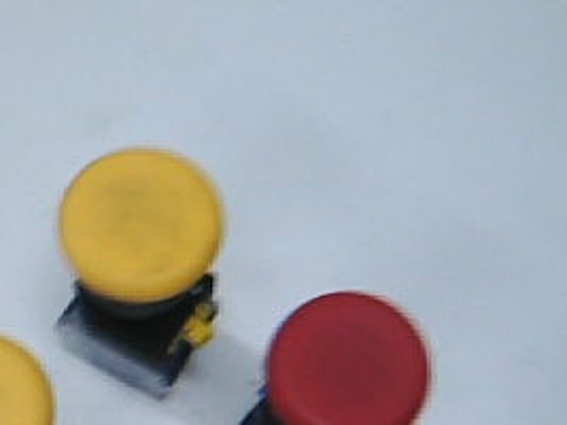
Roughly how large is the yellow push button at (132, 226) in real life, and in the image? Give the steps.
True size: about 3.7 cm
Opposite edges: (60, 226), (221, 226)
Size in pixels = 221 - 60 = 161 px
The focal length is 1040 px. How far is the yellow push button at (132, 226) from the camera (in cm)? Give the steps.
Depth = focal length * true size / size in pixels = 1040 * 3.7 / 161 = 23.9 cm
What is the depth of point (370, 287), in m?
0.33
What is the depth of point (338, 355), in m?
0.23
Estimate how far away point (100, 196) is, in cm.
24.0
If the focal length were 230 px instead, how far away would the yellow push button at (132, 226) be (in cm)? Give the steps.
Depth = focal length * true size / size in pixels = 230 * 3.7 / 161 = 5.3 cm
